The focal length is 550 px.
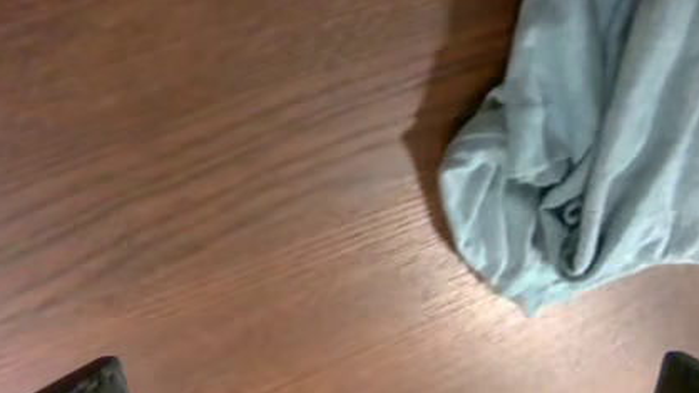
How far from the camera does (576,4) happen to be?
0.162 m

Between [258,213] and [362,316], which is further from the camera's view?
[362,316]

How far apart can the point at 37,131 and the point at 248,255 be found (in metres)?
0.065

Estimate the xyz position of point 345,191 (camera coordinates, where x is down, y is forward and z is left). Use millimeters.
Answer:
(-2, 174, 1)

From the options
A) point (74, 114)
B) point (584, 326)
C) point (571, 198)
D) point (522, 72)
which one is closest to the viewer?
point (74, 114)

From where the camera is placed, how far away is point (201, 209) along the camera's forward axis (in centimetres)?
16.0

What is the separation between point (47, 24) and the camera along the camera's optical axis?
0.434 feet

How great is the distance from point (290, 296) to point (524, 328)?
107 millimetres

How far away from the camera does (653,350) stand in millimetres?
268

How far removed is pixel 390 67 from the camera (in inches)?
6.45

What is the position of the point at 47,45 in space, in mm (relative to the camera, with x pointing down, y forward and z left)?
(-36, 134, 71)

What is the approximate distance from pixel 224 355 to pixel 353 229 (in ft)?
0.191

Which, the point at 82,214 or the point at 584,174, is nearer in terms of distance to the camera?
the point at 82,214

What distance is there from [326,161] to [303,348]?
0.222 ft

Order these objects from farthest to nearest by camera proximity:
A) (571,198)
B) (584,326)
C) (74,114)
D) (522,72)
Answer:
(584,326) > (571,198) > (522,72) > (74,114)

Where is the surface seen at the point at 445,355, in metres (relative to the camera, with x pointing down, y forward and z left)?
(0.064, 0.216, -0.039)

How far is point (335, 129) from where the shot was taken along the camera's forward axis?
0.165 m

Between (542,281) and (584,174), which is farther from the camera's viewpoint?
(542,281)

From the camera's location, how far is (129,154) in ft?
0.487

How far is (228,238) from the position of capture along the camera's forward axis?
166mm

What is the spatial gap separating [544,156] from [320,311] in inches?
3.59

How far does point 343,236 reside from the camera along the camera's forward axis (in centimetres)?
17.9

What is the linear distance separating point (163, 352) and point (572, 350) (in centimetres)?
17.7
